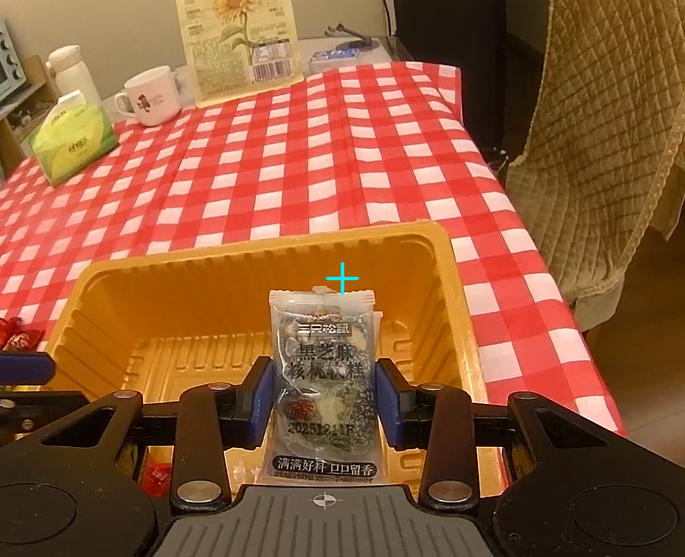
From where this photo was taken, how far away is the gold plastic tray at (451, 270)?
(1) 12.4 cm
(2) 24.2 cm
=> 2
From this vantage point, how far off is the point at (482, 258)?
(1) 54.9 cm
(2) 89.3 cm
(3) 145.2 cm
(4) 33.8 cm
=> 4
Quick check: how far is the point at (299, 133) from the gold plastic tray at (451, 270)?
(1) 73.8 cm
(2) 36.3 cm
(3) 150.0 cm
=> 2
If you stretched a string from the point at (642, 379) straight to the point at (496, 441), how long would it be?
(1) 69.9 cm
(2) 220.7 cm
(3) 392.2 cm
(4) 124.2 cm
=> 4
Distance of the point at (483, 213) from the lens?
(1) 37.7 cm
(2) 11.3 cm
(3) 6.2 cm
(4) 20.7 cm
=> 1
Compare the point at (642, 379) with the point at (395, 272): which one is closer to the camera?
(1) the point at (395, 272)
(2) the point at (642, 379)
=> 1
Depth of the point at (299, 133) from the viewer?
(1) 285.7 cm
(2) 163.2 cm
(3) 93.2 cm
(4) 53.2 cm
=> 4
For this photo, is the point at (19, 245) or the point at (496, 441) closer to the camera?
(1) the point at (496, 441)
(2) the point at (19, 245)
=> 1
